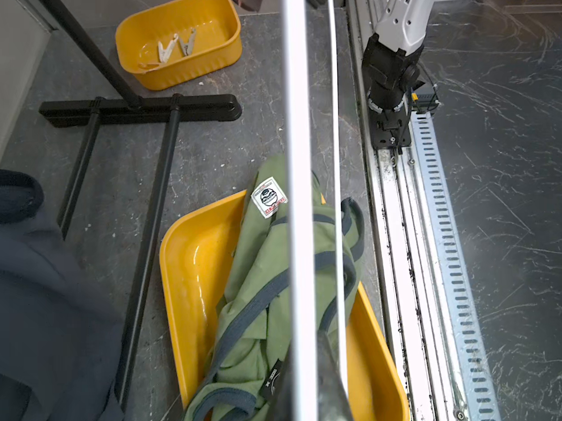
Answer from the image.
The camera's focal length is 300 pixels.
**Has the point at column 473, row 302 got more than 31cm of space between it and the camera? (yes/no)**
Yes.

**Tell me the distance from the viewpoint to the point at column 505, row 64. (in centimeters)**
55.2cm.

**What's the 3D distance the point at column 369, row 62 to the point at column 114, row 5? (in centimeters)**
66.4cm.

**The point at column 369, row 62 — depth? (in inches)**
17.7in.

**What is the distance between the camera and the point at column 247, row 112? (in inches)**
23.6in.

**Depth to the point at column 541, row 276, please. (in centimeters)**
42.8cm.

